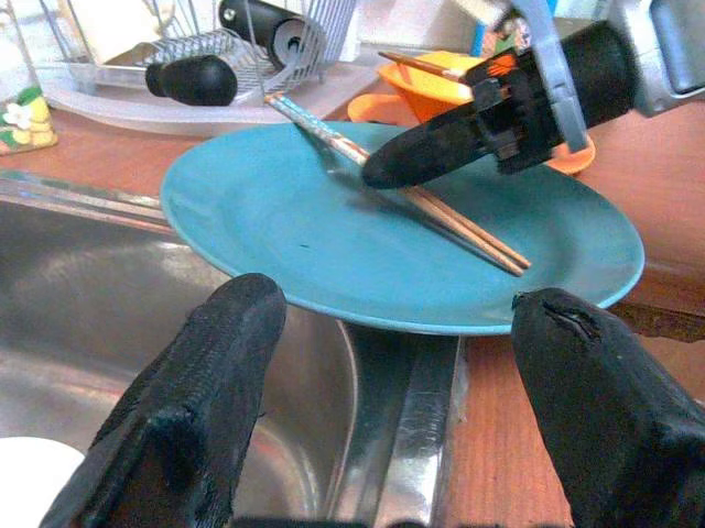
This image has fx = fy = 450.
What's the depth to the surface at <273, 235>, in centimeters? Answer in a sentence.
The surface at <273, 235> lies at roughly 23.0 cm from the camera.
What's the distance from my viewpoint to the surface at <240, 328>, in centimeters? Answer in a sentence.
Relative to the camera, the surface at <240, 328> sits at a depth of 7.7 cm.
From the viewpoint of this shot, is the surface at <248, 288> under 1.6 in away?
no
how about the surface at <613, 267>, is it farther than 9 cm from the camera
yes
